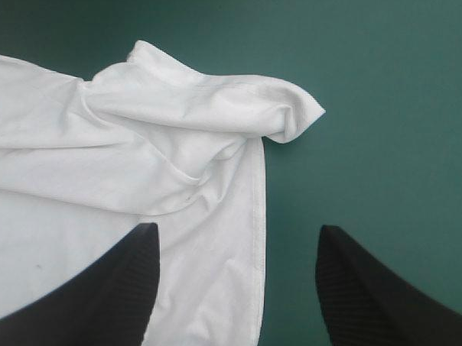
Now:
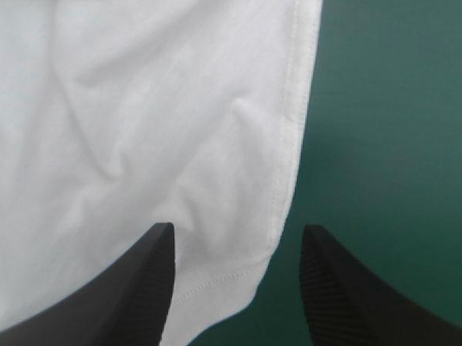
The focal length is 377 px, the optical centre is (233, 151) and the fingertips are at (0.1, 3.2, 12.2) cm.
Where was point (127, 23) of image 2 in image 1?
[173, 229]
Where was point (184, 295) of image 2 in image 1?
out of view
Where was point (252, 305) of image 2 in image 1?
out of view
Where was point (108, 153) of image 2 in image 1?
[163, 294]
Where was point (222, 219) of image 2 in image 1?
[224, 330]
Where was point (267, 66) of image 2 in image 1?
[242, 241]
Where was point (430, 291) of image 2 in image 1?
out of view
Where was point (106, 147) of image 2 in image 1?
[162, 288]
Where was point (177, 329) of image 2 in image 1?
out of view
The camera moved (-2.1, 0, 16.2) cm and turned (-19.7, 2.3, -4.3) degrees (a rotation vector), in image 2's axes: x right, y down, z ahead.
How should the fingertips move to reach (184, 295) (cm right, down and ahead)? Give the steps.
Match in image 1: out of view, so can't triangulate
Depth by eye ≈ 17.6 cm
Right of the camera = (x - centre x) × depth / focal length = (184 - 233) × 17.6 / 377 = -2.3 cm
Down from the camera = (y - centre y) × depth / focal length = (295 - 151) × 17.6 / 377 = 6.7 cm
Offset = (right, down, depth) - fingertips = (-2.3, 6.7, 17.6) - (0.1, 3.2, 12.2) = (-2.4, 3.5, 5.4) cm
Would closing now pinch that exact spot? no
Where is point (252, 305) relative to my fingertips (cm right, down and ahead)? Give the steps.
Match in image 1: out of view, so can't triangulate
Depth by eye ≈ 17.8 cm
Right of the camera = (x - centre x) × depth / focal length = (252 - 233) × 17.8 / 377 = 0.9 cm
Down from the camera = (y - centre y) × depth / focal length = (305 - 151) × 17.8 / 377 = 7.3 cm
Offset = (right, down, depth) - fingertips = (0.9, 7.3, 17.8) - (0.1, 3.2, 12.2) = (0.8, 4.1, 5.6) cm
Would closing now pinch that exact spot? no
